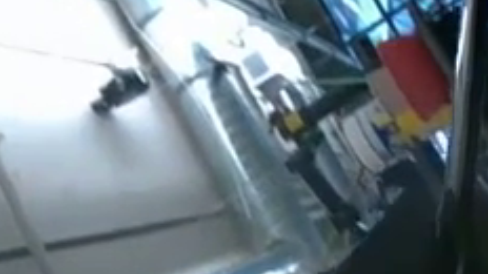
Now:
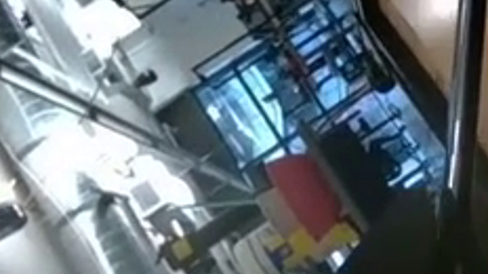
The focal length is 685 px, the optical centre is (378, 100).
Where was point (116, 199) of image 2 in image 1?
[229, 67]
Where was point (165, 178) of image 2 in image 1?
[273, 49]
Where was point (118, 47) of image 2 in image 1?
out of view
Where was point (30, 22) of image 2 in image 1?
out of view
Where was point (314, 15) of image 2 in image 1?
out of view
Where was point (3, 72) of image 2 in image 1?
out of view
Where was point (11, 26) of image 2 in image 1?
out of view
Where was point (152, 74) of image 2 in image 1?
out of view
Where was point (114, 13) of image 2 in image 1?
out of view
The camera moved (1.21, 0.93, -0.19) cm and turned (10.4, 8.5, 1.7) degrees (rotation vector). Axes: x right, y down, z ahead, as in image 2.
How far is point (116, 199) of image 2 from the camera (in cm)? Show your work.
Same point in image 1: (229, 67)
Lens distortion: small
Without the rotation = (229, 67) rotated by (-10.4, -8.5, -1.7) degrees = (117, 200)
Disparity in x = 117 − 116 = 1 px, too small to triangulate
Estimated depth ≈ 475.8 cm
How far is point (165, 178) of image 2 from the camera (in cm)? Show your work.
Same point in image 1: (273, 49)
Lens distortion: small
Without the rotation = (273, 49) rotated by (-10.4, -8.5, -1.7) degrees = (165, 179)
Disparity in y = 179 − 178 = 1 px, too small to triangulate
Estimated depth ≈ 493.0 cm
